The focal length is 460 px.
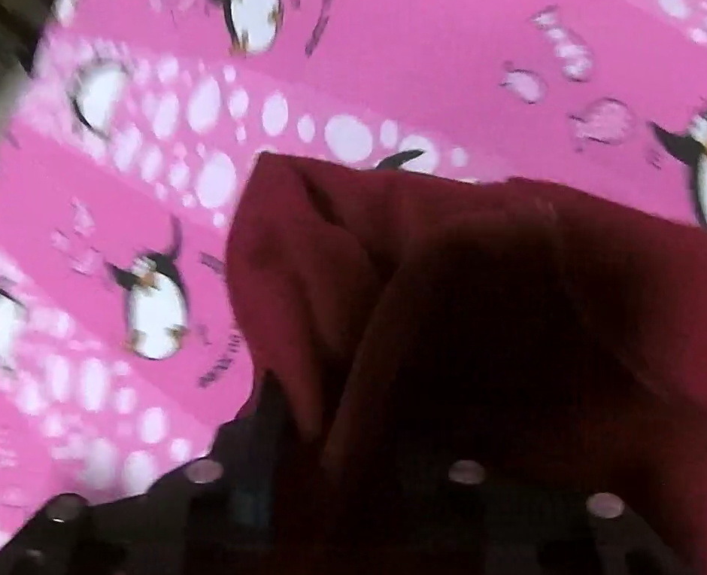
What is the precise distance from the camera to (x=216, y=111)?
18.2 cm

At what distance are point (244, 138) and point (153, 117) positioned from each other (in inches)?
2.31

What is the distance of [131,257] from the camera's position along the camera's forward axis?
0.193 metres

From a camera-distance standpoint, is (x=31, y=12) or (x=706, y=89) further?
(x=31, y=12)

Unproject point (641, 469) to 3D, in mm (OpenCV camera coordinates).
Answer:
(81, 52, 104)

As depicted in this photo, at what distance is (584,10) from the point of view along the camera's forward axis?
112 millimetres

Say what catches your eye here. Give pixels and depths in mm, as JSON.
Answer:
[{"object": "blanket", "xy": [412, 8], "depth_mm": 133}, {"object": "garment", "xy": [562, 309], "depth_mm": 115}]

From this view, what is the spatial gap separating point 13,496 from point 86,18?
0.290 metres

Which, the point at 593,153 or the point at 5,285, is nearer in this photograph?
the point at 593,153

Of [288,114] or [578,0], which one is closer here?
[578,0]

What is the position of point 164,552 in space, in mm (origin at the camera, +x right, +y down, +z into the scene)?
(-29, 42, 59)

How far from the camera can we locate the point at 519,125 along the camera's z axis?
0.129 m

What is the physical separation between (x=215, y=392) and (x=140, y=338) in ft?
0.145

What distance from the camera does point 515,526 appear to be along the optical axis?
0.069 metres

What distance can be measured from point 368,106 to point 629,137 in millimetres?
88

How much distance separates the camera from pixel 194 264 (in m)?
0.186

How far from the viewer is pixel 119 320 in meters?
0.188

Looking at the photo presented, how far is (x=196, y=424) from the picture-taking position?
0.560 ft
